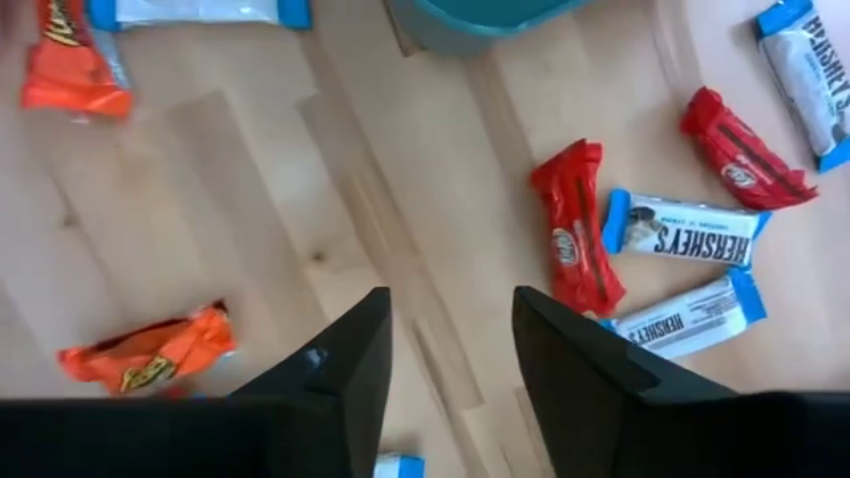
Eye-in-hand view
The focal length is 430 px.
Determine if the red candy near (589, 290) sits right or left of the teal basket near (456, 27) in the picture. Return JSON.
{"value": "right"}
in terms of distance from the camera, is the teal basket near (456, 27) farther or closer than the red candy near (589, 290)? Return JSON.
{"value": "closer"}
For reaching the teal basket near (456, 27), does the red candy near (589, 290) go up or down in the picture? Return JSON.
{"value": "up"}
